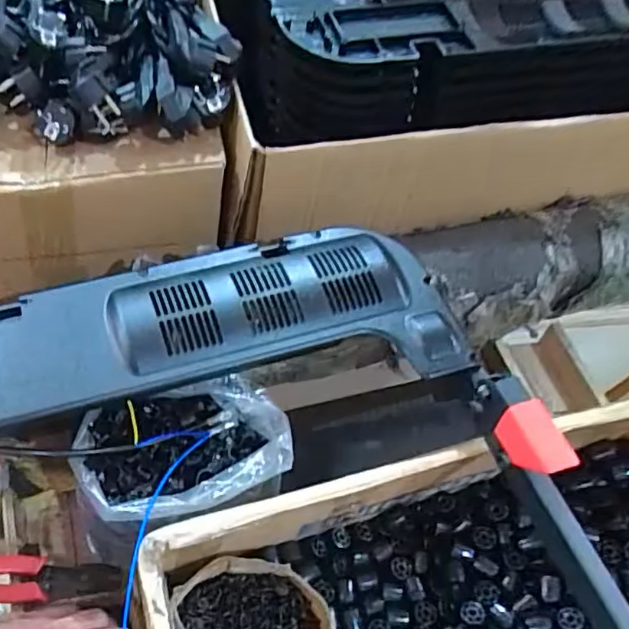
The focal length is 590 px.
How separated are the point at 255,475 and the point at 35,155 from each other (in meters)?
0.368

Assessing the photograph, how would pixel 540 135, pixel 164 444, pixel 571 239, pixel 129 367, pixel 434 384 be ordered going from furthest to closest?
1. pixel 434 384
2. pixel 571 239
3. pixel 540 135
4. pixel 164 444
5. pixel 129 367

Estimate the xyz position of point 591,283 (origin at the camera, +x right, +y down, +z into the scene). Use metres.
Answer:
(0.281, -0.028, 0.689)

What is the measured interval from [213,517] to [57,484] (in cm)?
28.2

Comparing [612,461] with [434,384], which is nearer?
[612,461]

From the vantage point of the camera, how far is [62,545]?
24.19 inches

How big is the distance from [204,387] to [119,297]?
0.350ft

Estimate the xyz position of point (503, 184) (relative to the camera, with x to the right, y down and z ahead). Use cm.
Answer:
(17.9, -12.6, 64.5)

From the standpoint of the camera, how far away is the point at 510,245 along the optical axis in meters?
0.650

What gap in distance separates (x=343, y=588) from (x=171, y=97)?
19.11 inches

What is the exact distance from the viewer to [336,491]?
0.476 m

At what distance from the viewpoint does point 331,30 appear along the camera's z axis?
0.603 metres

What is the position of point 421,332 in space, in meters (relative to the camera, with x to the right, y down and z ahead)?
(0.086, 0.018, 0.528)

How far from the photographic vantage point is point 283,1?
61.8cm

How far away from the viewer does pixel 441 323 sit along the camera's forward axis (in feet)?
1.732

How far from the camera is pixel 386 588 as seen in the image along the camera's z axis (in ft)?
1.903

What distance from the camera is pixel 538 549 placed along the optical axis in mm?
589

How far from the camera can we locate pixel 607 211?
2.319ft

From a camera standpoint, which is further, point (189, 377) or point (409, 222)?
point (409, 222)

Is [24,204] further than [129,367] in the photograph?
Yes

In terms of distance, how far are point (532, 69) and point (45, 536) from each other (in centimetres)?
69.7

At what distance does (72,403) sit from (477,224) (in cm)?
46.8

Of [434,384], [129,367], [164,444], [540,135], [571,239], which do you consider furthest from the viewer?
[434,384]
